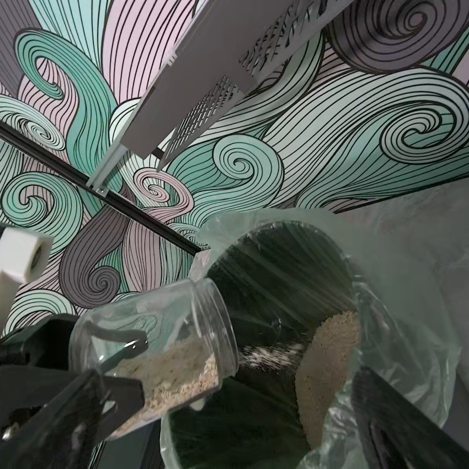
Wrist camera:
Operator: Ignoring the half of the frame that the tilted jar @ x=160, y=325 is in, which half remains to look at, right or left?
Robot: right
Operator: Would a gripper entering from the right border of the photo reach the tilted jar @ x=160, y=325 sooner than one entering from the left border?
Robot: no
